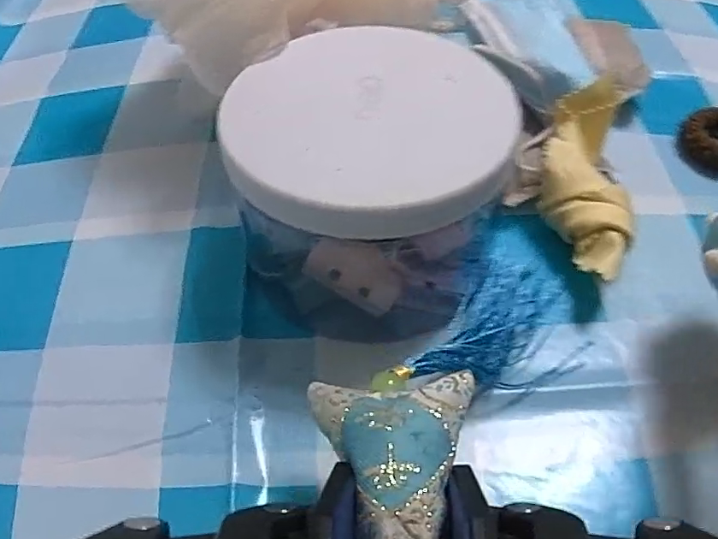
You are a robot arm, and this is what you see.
width of the white lid at pixel 361,133 in scene	9.4 centimeters
closer to viewer the yellow cloth at pixel 580,202 vs the white lid at pixel 361,133	the white lid
real distance the yellow cloth at pixel 580,202 to the white lid at pixel 361,133	9.8 centimeters
